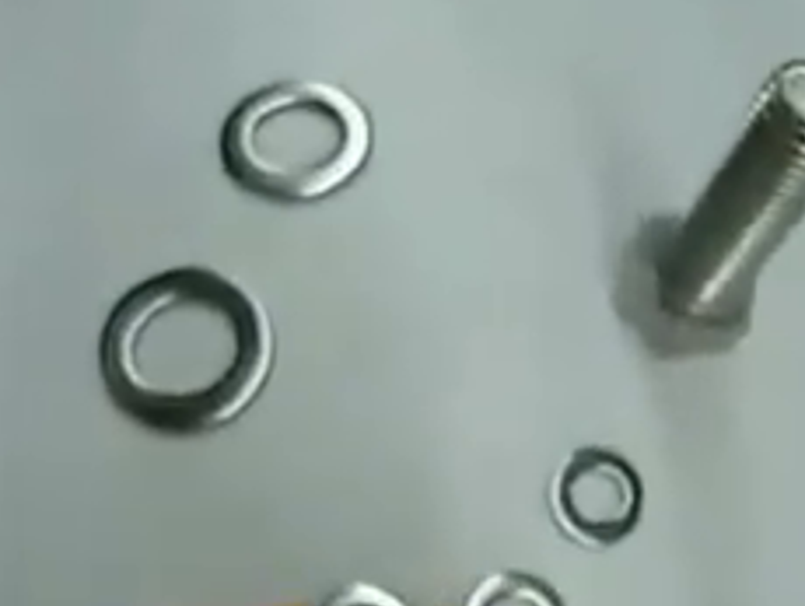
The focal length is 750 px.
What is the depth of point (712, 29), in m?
0.200
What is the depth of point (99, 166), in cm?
17.4
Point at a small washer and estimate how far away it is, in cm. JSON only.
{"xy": [250, 166], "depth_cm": 17.1}
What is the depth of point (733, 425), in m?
0.139
